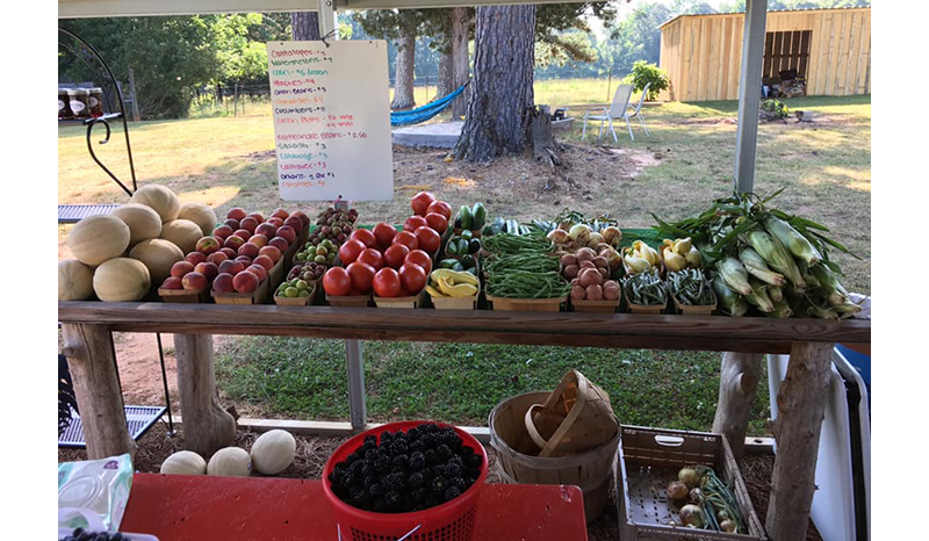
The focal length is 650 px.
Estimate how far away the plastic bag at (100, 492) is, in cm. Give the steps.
Edges: (111, 456), (112, 532)
Actual size ≈ 19.5 cm
Apparent size = sqrt((112 - 111)^2 + (532 - 456)^2) = 76 px
Distance from the camera = focal length * actual size / apparent size = 650 * 19.5 / 76 = 166.8 cm
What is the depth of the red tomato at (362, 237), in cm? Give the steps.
Edges: (351, 233), (376, 246)
Actual size ≈ 12.7 cm
Apparent size = sqrt((376 - 351)^2 + (246 - 233)^2) = 28 px
Distance from the camera = focal length * actual size / apparent size = 650 * 12.7 / 28 = 294.8 cm
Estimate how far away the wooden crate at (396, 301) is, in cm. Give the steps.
Edges: (374, 303), (424, 296)
Actual size ≈ 20.3 cm
Apparent size = sqrt((424 - 374)^2 + (303 - 296)^2) = 50 px
Distance from the camera = focal length * actual size / apparent size = 650 * 20.3 / 50 = 263.9 cm
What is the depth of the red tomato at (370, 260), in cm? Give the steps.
Edges: (360, 253), (383, 265)
Actual size ≈ 11.1 cm
Apparent size = sqrt((383 - 360)^2 + (265 - 253)^2) = 26 px
Distance from the camera = focal length * actual size / apparent size = 650 * 11.1 / 26 = 277.5 cm
